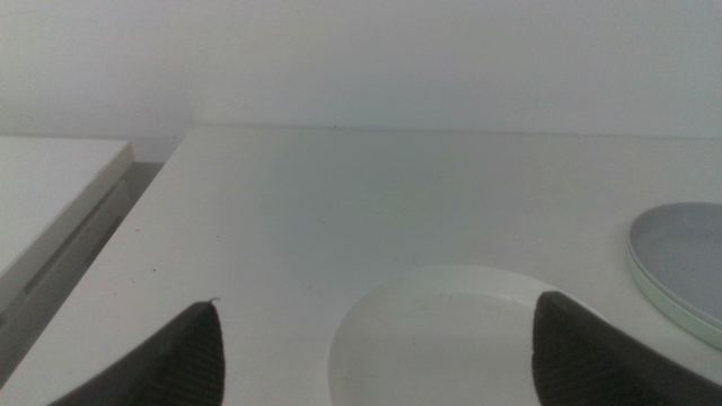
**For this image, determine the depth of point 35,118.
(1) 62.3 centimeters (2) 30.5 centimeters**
1

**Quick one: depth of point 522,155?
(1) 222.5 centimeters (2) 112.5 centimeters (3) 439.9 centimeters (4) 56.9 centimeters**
4

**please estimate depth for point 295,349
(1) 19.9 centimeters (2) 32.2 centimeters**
2

